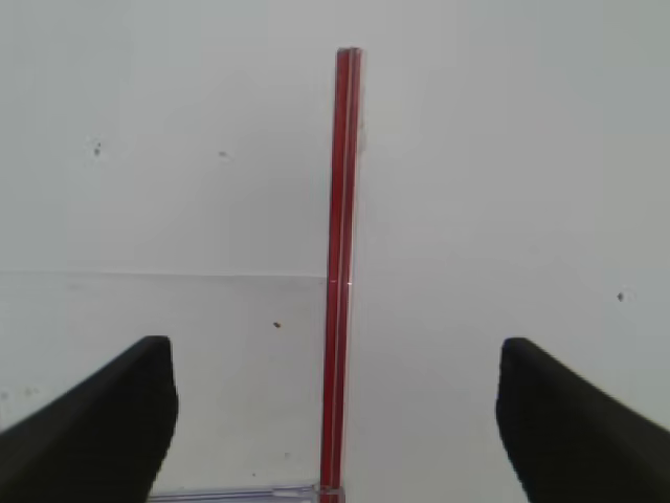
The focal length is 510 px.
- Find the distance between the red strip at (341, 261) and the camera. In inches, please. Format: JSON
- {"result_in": 9.3}
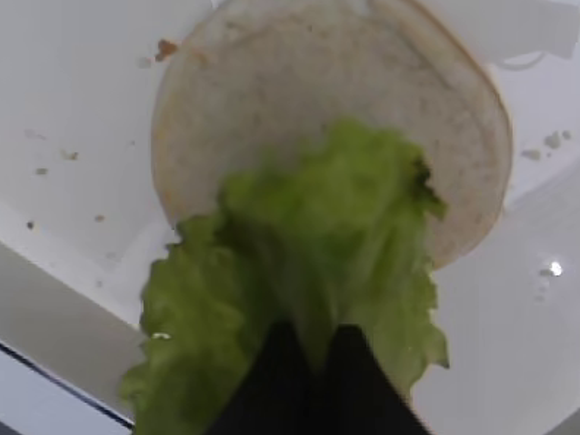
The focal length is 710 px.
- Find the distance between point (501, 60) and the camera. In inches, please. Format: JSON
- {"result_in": 6.8}
